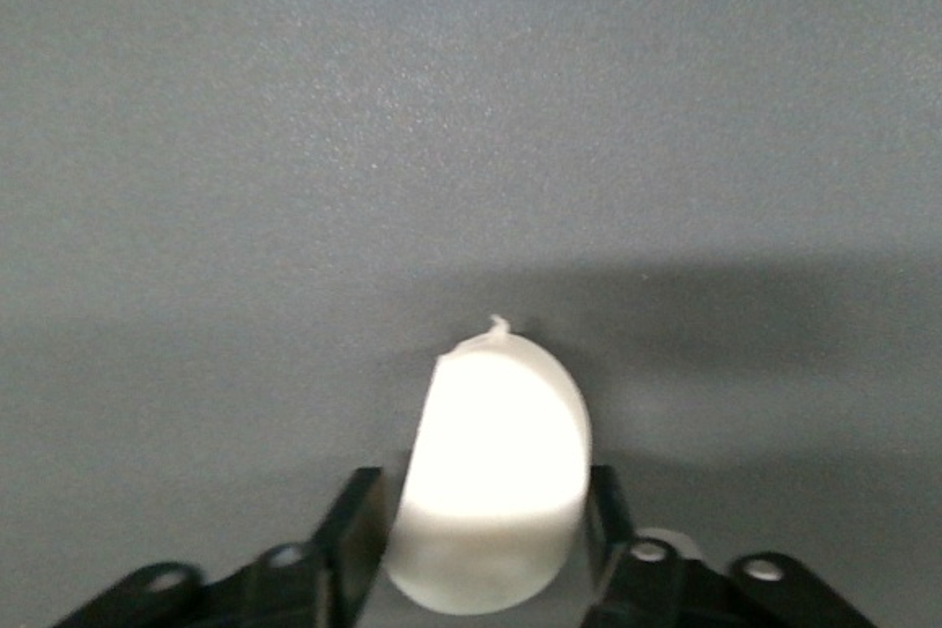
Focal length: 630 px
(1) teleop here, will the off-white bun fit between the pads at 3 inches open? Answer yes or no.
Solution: yes
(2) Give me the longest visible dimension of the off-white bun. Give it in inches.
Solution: 2.5 inches
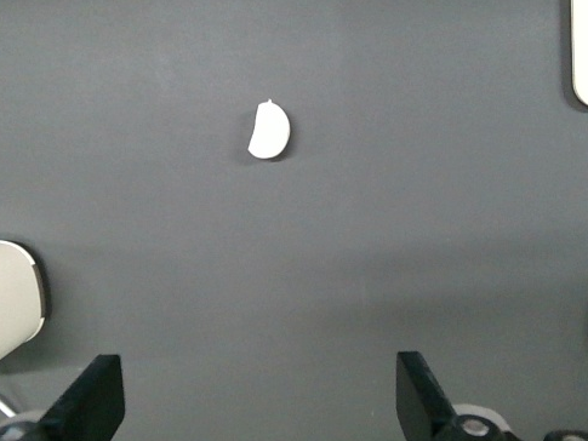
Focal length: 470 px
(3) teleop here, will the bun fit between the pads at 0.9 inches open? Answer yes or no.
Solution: no
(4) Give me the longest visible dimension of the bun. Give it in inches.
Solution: 2.5 inches
